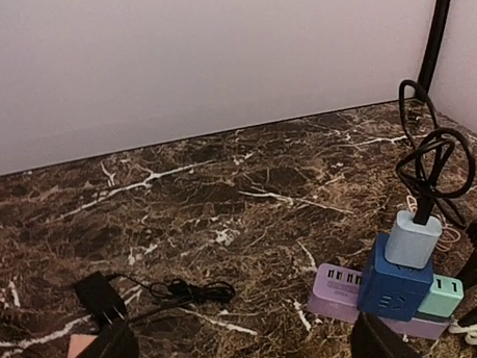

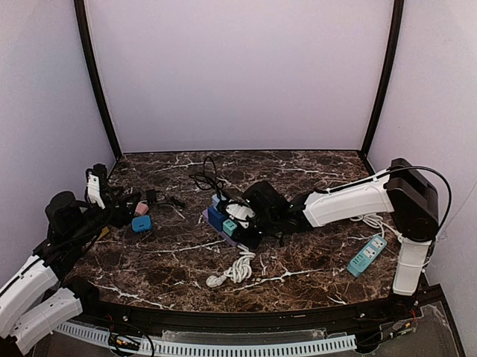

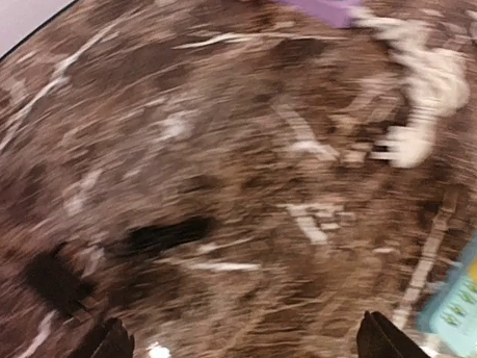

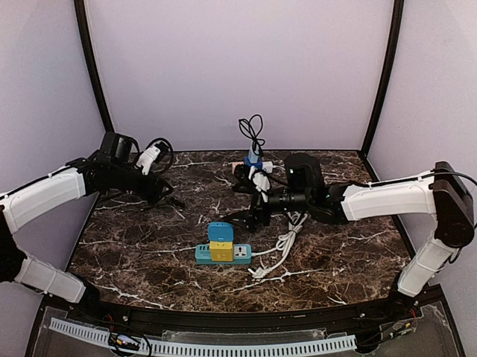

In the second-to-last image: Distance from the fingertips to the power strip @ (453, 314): 20.4 centimeters.
